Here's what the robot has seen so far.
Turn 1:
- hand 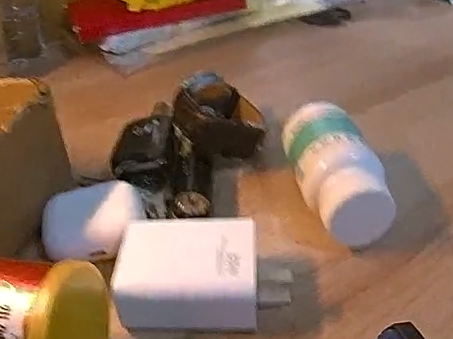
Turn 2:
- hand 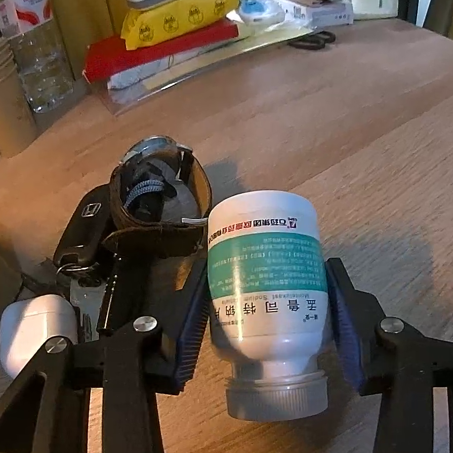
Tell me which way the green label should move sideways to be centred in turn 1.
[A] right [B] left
[B]
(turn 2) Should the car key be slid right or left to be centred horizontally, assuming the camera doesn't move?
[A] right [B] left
[A]
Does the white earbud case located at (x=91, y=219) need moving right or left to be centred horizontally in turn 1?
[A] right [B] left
[A]
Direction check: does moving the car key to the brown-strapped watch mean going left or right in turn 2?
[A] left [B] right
[B]
